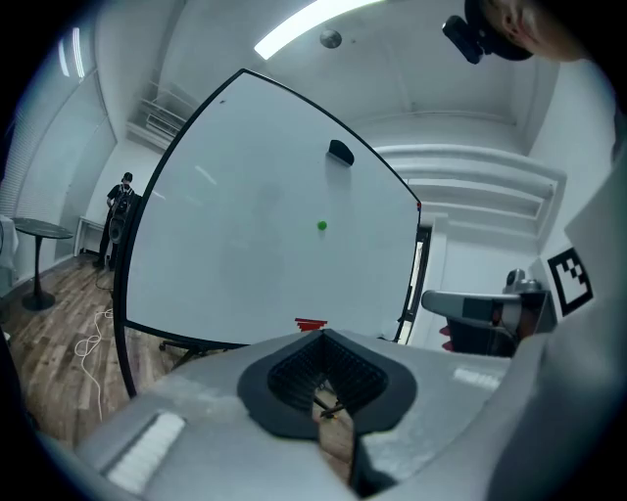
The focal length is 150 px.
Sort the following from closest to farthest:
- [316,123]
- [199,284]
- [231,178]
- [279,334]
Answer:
[199,284] → [231,178] → [279,334] → [316,123]

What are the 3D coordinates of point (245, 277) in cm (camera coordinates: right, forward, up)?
(-19.3, 37.7, -6.9)

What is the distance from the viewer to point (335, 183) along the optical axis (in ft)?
1.704

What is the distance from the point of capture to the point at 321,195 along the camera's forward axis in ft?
1.612

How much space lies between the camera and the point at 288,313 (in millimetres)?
441

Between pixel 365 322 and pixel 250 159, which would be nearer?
pixel 250 159

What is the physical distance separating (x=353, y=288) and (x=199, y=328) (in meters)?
0.537

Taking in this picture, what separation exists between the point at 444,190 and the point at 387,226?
86.8 cm

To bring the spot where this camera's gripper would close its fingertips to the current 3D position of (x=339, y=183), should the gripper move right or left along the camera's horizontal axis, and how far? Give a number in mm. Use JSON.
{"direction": "right", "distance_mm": 80}

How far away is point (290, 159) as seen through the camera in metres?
0.429

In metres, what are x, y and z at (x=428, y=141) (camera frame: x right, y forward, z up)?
(1.169, 1.098, 1.157)

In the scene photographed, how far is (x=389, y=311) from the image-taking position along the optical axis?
28.35 inches

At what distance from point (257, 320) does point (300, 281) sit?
0.578 ft

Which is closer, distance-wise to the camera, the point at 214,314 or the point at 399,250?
the point at 214,314

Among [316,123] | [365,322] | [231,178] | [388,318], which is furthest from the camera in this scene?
[388,318]

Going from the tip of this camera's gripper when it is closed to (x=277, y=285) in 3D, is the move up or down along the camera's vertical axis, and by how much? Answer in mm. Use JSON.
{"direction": "down", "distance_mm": 45}

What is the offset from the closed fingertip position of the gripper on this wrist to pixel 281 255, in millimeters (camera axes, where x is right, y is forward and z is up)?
(-110, 318, 42)

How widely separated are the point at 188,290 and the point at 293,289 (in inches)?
11.58

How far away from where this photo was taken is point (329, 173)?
50.5 centimetres

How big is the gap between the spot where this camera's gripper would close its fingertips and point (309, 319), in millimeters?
411

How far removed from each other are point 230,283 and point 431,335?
138.2cm

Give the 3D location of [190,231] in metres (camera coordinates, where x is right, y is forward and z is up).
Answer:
(-0.315, 0.304, 0.052)

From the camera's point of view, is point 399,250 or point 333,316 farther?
point 399,250

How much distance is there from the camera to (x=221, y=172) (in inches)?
13.10

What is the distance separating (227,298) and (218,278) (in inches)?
2.39

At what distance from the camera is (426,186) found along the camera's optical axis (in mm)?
1016

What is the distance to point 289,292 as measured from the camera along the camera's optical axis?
0.442m
